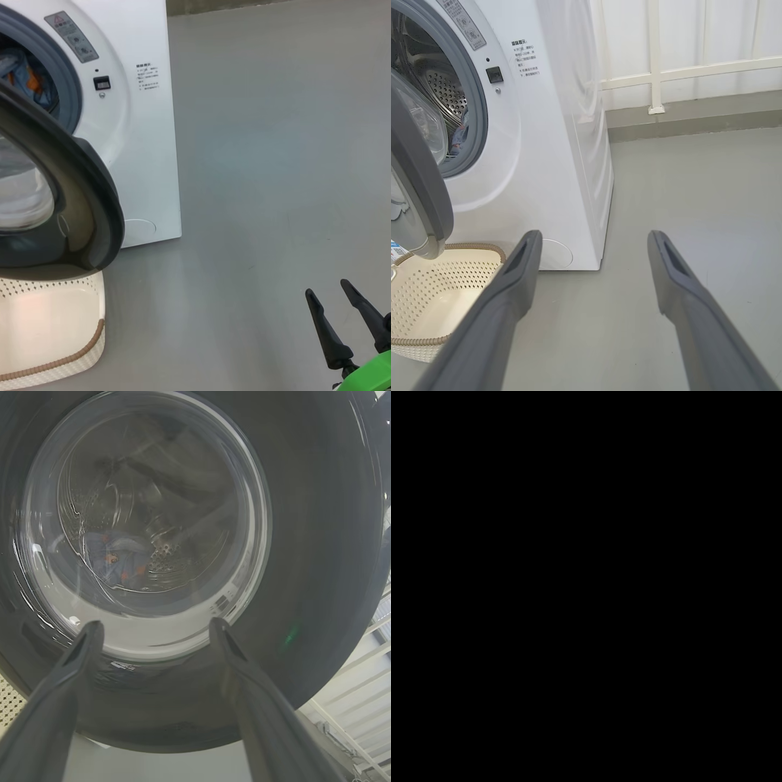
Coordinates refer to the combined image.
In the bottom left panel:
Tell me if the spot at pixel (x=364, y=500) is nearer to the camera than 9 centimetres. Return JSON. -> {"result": false}
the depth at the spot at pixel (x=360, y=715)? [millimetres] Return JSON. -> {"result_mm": 1634}
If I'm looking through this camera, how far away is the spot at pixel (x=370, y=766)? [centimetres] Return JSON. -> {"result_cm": 182.4}
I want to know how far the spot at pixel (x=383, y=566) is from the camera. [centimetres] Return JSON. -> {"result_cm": 21.2}
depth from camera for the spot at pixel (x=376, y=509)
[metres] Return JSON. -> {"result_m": 0.207}
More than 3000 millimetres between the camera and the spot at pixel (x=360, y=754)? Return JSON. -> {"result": false}
